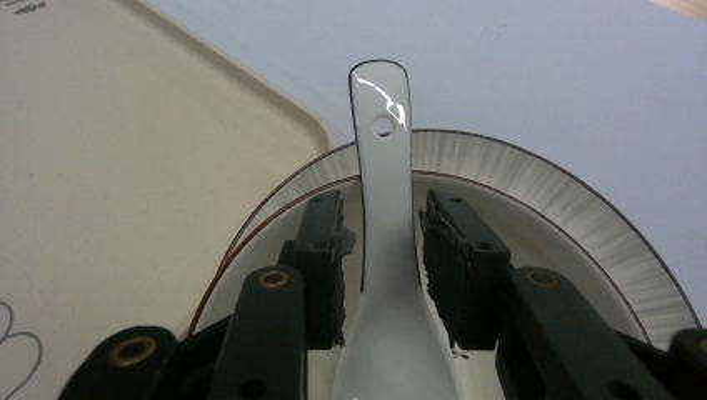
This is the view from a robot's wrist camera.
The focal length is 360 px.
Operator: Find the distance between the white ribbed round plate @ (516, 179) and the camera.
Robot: Around 17.1 cm.
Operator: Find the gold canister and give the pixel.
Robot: No gold canister in this image.
